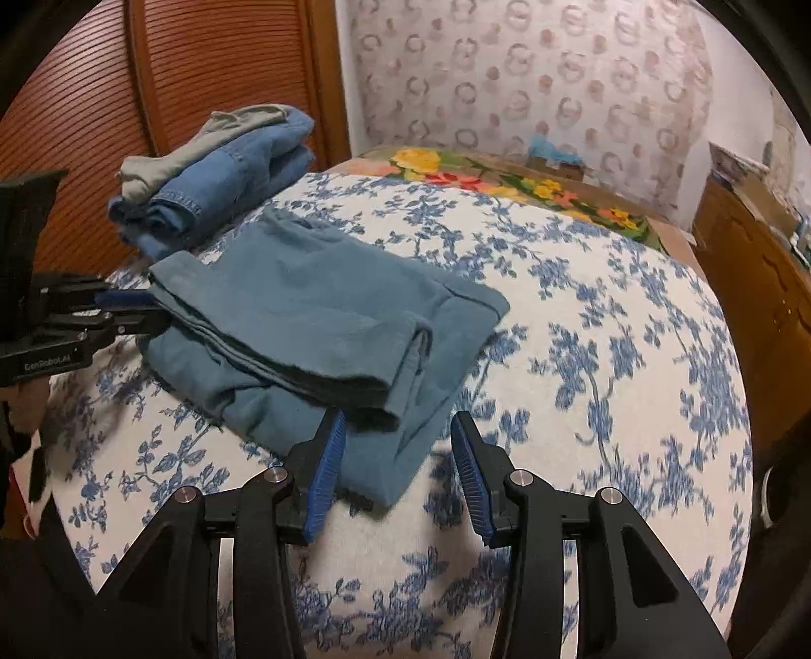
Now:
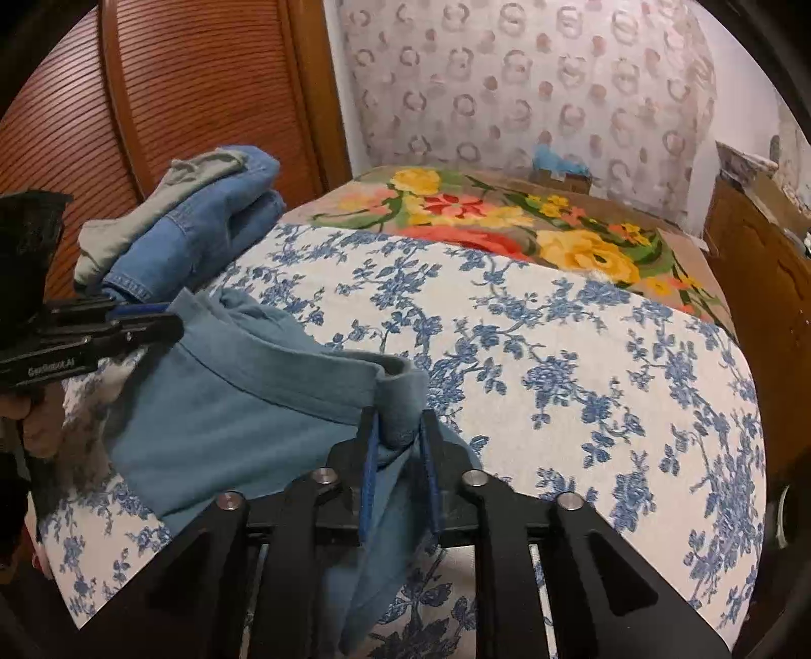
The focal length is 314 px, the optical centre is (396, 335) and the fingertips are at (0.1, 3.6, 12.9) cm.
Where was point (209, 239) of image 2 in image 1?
[257, 172]
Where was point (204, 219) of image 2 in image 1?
[254, 154]
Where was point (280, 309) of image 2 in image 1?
[325, 223]
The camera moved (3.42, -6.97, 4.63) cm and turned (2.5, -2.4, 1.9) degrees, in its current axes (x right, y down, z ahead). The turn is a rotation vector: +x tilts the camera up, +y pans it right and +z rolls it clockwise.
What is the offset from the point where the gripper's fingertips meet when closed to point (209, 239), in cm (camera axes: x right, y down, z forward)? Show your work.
Same point in image 1: (257, 172)
Lens distortion: large, but it has little effect on this depth
Without the rotation = (257, 172) rotated by (-2.5, 2.4, -1.9) degrees = (270, 196)
Parallax in x = 270 - 209 = 61 px
Pixels from centre = 270 - 396 = -126 px
Depth = (focal length * move right - pixels from centre * move ahead) / parallax = (314 * 3.42 - (-126) * 4.63) / 61 = (1073.88 - (-583.38)) / 61 = 1657.26 / 61 = 27.2 cm
Right of the camera: about -19.4 cm
Down from the camera: about -10.0 cm
From the fingertips = (right, down, depth) - fingertips = (-19.4, -10.0, 27.2) - (0.1, 3.6, 12.9) = (-19.5, -13.6, 14.3) cm
Is that point where the fingertips would close? no
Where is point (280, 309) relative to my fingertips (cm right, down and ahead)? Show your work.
Same point in image 1: (325, 223)
Lens distortion: too large to triangulate
Estimated depth: about 23.0 cm
Right of the camera: about -9.0 cm
Down from the camera: about -2.0 cm
From the fingertips = (right, down, depth) - fingertips = (-9.0, -2.0, 23.0) - (0.1, 3.6, 12.9) = (-9.1, -5.6, 10.1) cm
Is that point where the fingertips would close? no
